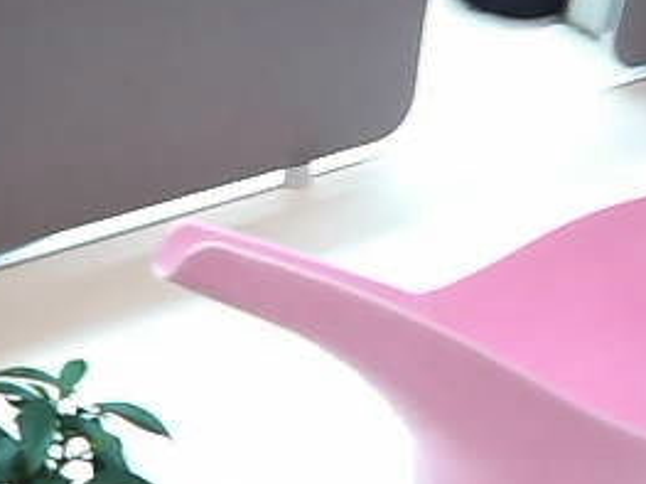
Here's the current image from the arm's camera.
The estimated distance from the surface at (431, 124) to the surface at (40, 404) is 76.1 centimeters.
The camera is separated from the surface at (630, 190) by 90.0 centimeters.
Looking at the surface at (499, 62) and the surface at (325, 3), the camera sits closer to the surface at (325, 3).
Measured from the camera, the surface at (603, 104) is 102.1 centimeters away.
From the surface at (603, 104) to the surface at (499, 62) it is 11.1 centimeters.
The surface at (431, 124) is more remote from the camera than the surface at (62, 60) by 27.1 centimeters.
